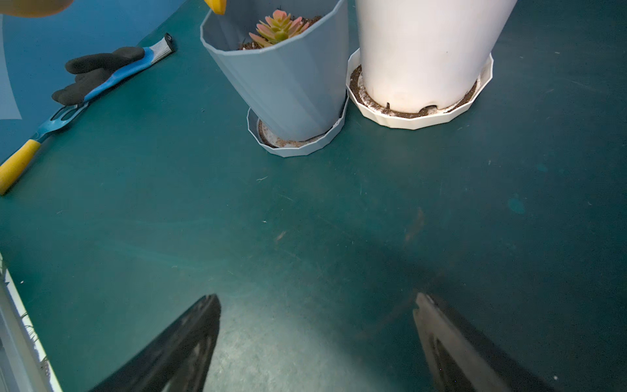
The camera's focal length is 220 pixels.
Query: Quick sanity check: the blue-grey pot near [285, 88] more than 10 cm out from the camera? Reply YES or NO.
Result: YES
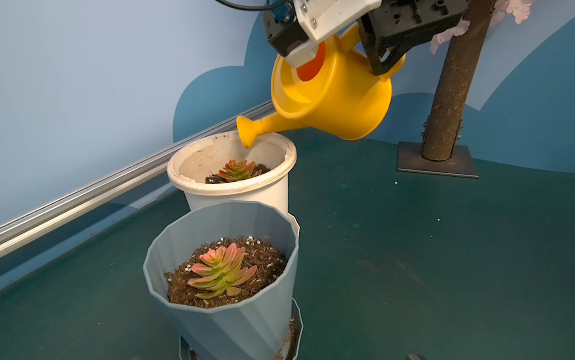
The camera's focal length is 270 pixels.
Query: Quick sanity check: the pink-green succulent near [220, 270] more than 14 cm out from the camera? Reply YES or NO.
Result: YES
